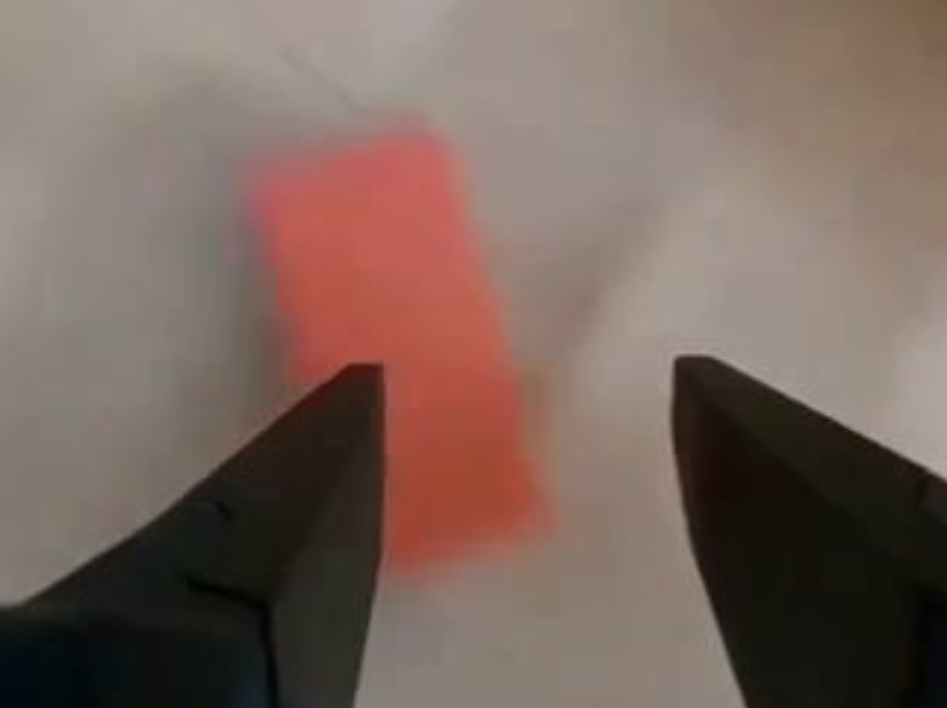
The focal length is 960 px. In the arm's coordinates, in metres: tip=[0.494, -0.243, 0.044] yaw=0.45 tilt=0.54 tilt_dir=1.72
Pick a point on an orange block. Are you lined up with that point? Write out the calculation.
Orange block: pixel (382, 290)
Where the gripper would land: (467, 393)
Gap right in the picture: about -0.012 m
Gap up in the picture: about 0.014 m
Picture right, in the arm's axes = (cos(yaw), sin(yaw)) = (cos(0.45), sin(0.45)) = (0.900, 0.435)
Picture up, in the arm's axes = (-sin(yaw), cos(yaw)) = (-0.435, 0.900)
Move = gap right * picture right + gap up * picture up = -0.012 * (0.900, 0.435) + 0.014 * (-0.435, 0.900) = (-0.017, 0.007) m
New position = tip + move = (0.494, -0.243) + (-0.017, 0.007) = (0.477, -0.236) m
Distance to move = sqrt((-0.017)^2 + 0.007^2) = 0.018 m
Lined up (within 0.02 m)? 0.018 < 0.02, so yes
